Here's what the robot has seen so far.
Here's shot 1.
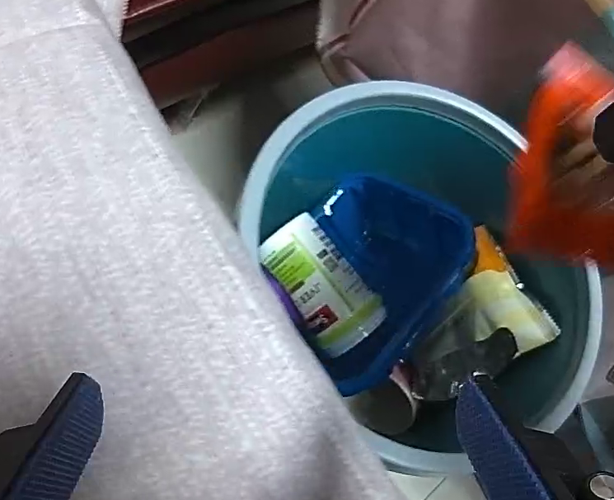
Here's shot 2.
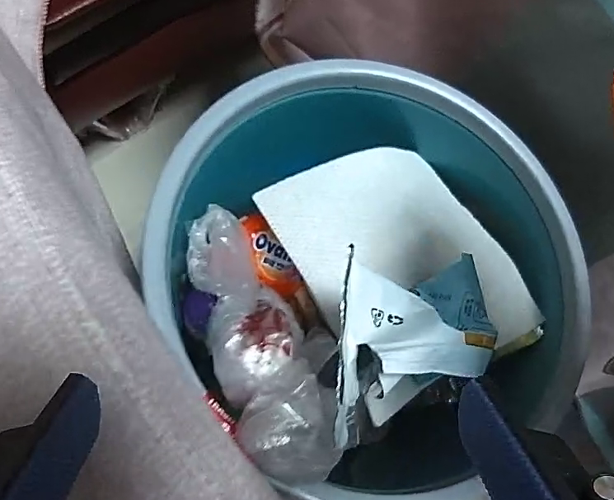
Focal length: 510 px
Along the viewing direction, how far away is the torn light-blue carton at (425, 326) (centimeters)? 18.6 cm
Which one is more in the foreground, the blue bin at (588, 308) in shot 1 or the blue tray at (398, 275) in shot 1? the blue bin
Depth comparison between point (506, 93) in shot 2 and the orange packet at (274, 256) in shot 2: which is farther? point (506, 93) in shot 2
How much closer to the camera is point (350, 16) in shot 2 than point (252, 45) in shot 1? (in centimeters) 30.4 cm
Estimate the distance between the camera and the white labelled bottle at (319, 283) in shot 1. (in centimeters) 31.7 cm
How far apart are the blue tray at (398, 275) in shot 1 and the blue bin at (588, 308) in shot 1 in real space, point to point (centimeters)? 14.5 cm
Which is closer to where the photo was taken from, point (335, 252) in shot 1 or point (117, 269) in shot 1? point (117, 269) in shot 1
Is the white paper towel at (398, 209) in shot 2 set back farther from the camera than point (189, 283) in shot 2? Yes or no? yes
